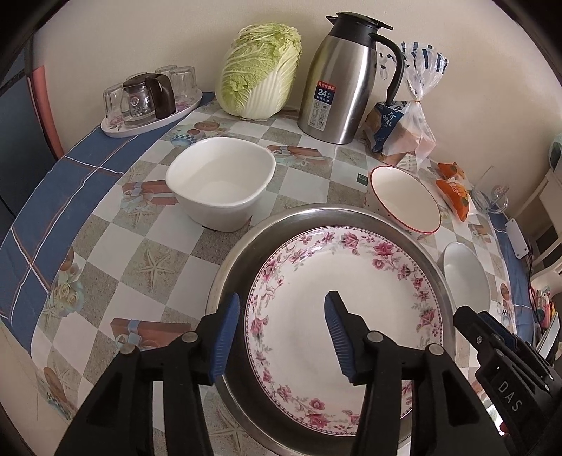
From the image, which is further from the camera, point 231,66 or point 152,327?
point 231,66

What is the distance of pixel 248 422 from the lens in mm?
96

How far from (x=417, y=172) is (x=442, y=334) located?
0.379 m

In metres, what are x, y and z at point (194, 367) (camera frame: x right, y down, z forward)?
(-0.030, 0.044, 0.061)

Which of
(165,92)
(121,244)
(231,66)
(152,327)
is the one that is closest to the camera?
(152,327)

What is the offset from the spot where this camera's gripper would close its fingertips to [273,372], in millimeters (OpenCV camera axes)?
(-5, 58, 1)

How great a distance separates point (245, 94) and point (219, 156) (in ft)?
0.560

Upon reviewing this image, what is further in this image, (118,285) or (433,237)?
(433,237)

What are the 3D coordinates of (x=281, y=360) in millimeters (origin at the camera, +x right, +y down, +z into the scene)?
(1, 89, 143)

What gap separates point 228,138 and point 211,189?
0.072 meters

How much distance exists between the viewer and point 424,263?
0.640 ft

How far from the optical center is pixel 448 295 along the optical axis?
17.2 centimetres

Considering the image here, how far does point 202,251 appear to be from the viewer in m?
0.225

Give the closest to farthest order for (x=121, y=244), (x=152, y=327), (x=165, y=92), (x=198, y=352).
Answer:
(x=198, y=352), (x=152, y=327), (x=121, y=244), (x=165, y=92)

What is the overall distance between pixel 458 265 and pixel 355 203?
0.185 m

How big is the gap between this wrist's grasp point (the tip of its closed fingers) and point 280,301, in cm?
4.3

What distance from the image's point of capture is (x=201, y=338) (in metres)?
0.074

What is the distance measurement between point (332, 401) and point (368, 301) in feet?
0.335

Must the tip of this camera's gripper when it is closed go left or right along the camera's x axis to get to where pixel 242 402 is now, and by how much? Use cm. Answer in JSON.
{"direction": "left", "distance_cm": 2.3}

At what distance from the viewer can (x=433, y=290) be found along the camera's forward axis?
183 mm

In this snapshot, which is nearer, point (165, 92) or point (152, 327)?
point (152, 327)

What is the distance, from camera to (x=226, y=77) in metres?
0.294

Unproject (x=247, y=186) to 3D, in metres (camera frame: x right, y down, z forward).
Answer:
(-0.043, -0.073, 0.278)

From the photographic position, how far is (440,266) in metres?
0.202

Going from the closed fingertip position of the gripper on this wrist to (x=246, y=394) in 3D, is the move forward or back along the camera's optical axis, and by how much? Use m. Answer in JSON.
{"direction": "back", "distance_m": 0.023}

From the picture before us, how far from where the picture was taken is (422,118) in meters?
0.296

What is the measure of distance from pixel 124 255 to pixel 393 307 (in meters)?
0.302
